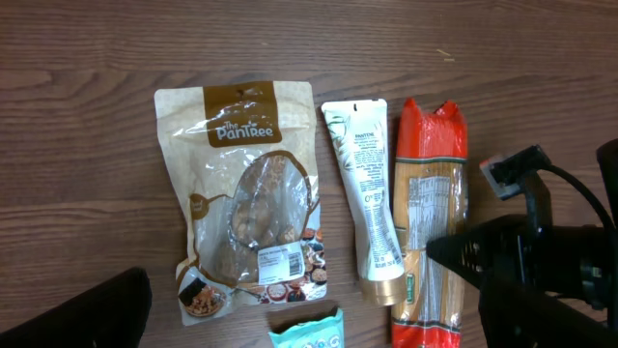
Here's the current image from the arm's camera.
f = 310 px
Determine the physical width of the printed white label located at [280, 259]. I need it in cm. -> Looks like 4.5 centimetres.
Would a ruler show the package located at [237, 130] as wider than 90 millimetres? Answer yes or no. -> Yes.
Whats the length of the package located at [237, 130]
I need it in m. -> That's around 0.216 metres.
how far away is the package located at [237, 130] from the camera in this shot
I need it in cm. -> Approximately 29.7 centimetres.
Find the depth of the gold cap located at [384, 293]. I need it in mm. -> Roughly 310 millimetres from the viewpoint.
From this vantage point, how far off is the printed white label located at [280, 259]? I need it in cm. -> Estimated at 31.4 centimetres.
